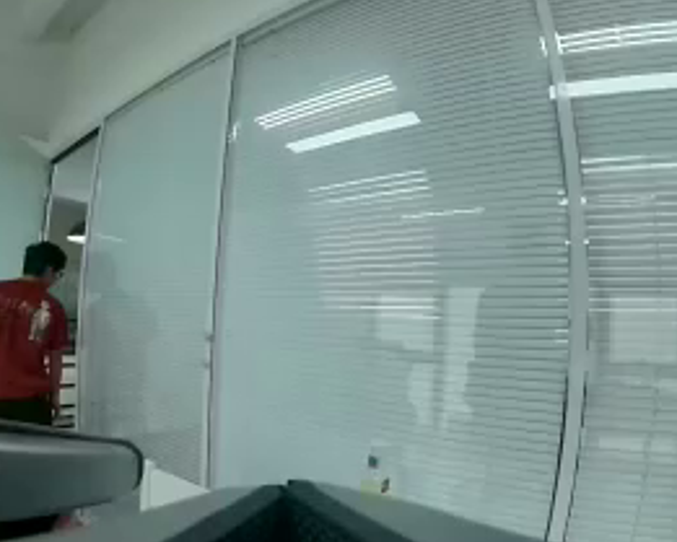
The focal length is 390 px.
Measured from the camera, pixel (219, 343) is 132.2 centimeters away.
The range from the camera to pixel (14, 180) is 242.7 centimeters.
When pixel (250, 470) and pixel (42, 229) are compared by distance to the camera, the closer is pixel (250, 470).
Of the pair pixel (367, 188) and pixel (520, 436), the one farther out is pixel (367, 188).
